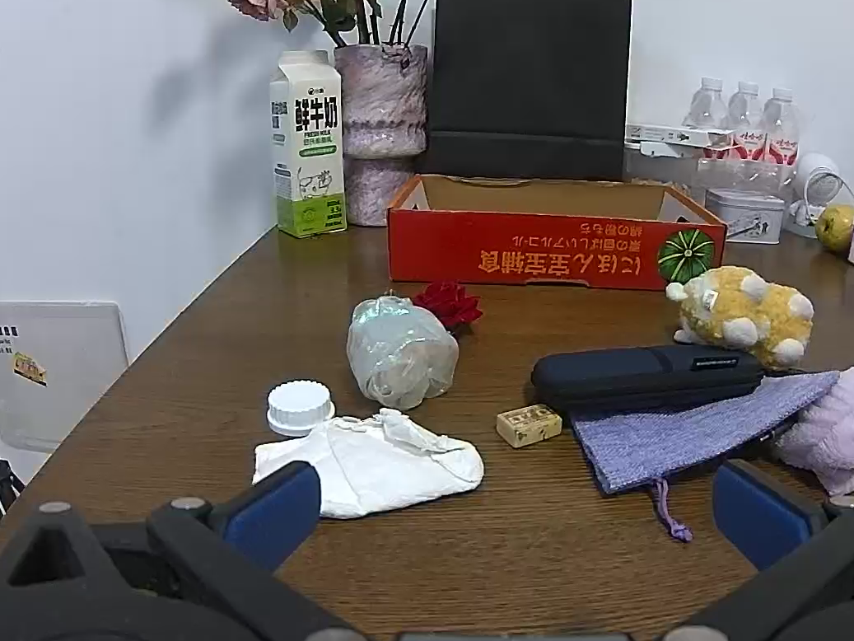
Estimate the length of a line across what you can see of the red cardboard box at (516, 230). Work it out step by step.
Physical span ≈ 32.5 cm
Edges: (388, 226), (724, 238)
Apparent span = √((724 - 388)² + (238 - 226)²) = 336 px
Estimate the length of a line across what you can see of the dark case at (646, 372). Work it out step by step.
Physical span ≈ 3.8 cm
Edges: (645, 347), (649, 409)
Apparent span = √((649 - 645)² + (409 - 347)²) = 62 px
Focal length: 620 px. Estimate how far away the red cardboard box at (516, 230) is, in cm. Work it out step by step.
Depth = focal length · physical span / apparent span = 620 · 32.5 / 336 = 60.0 cm
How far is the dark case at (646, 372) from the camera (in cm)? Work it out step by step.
Depth = focal length · physical span / apparent span = 620 · 3.8 / 62 = 38.0 cm
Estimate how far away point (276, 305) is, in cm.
52.3
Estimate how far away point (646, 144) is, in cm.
79.1
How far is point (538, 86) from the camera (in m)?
0.755
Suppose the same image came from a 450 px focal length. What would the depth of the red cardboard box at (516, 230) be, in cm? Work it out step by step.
Depth = focal length · physical span / apparent span = 450 · 32.5 / 336 = 43.5 cm
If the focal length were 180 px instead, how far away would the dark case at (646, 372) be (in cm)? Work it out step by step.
Depth = focal length · physical span / apparent span = 180 · 3.8 / 62 = 11.0 cm
